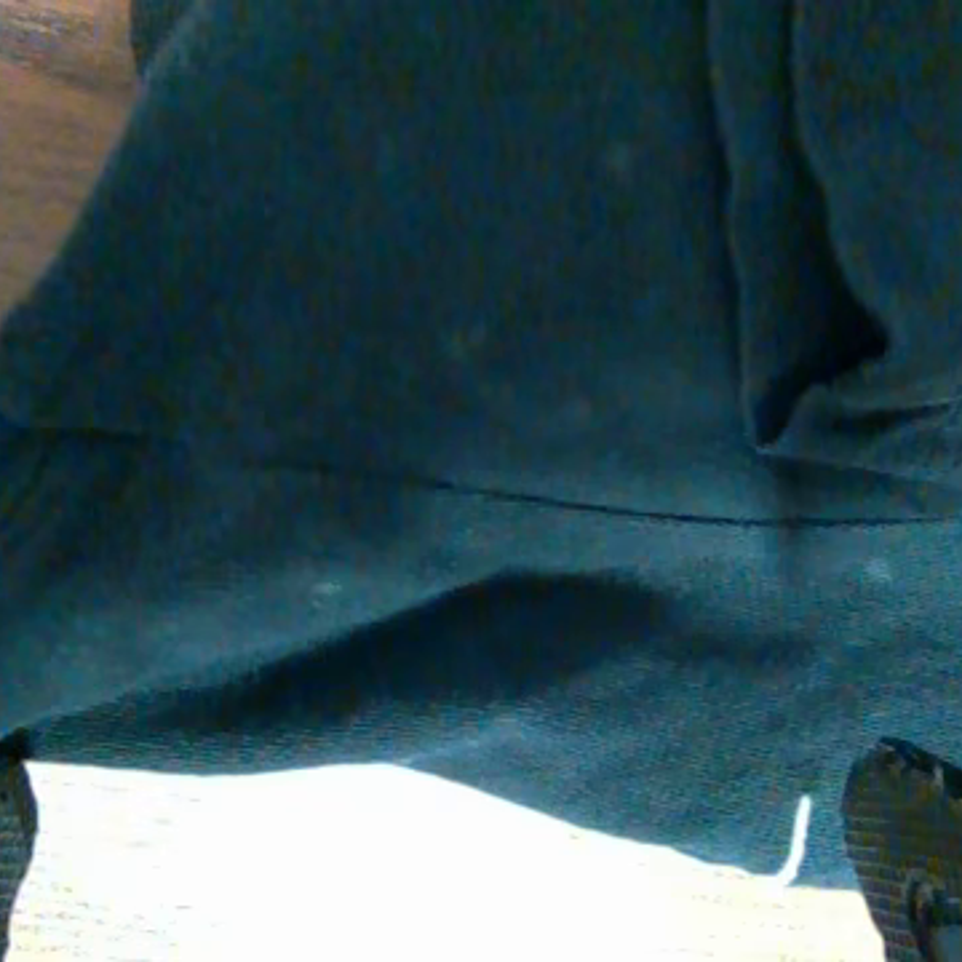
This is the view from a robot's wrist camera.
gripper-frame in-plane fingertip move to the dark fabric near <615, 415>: right by 23 millimetres, then up by 31 millimetres
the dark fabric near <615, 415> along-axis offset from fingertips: 33 millimetres
